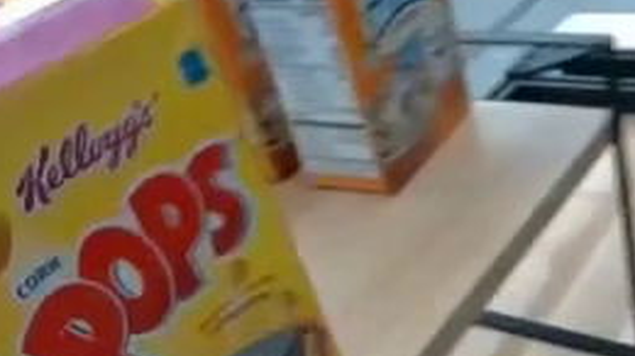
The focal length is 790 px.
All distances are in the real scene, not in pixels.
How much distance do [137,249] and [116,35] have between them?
4.3cm

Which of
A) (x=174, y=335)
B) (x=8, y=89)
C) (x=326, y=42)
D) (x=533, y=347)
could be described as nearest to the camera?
(x=8, y=89)

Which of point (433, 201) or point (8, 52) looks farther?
point (433, 201)

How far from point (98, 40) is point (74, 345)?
59 mm

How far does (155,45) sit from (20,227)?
4.5 cm

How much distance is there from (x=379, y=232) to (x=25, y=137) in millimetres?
163

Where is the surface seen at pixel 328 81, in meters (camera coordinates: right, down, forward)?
(0.005, -0.035, 0.298)

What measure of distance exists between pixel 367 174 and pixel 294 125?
3.5cm

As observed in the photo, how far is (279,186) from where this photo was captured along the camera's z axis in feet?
1.144

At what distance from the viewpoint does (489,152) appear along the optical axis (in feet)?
1.050

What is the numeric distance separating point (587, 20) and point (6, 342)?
2.413ft

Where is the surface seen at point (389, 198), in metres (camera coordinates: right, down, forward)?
(0.029, 0.008, 0.313)

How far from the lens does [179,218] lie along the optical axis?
179mm

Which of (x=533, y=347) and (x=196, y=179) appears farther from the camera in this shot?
(x=533, y=347)

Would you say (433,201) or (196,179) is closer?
(196,179)

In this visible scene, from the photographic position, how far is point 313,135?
31.9cm

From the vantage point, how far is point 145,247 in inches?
6.80

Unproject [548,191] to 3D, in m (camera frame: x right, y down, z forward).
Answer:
(0.085, 0.005, 0.283)

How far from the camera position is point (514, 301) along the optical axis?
45.8cm

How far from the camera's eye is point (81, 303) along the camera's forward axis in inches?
6.41

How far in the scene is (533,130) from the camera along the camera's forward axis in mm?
325

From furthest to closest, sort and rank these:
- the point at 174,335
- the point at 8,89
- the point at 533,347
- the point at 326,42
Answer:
the point at 533,347, the point at 326,42, the point at 174,335, the point at 8,89

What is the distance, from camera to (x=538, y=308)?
1.459ft
